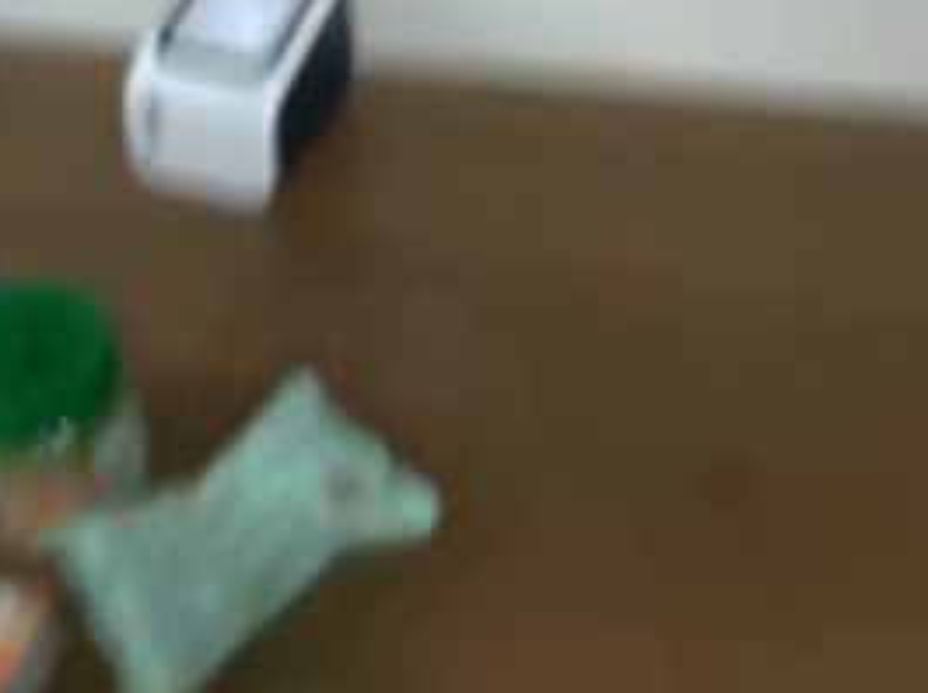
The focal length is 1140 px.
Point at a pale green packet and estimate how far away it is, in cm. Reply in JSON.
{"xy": [190, 561], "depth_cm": 37.7}
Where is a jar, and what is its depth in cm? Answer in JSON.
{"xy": [36, 404], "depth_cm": 38.0}
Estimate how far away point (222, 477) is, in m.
0.413
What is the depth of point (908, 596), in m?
0.390
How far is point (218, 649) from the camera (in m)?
0.373
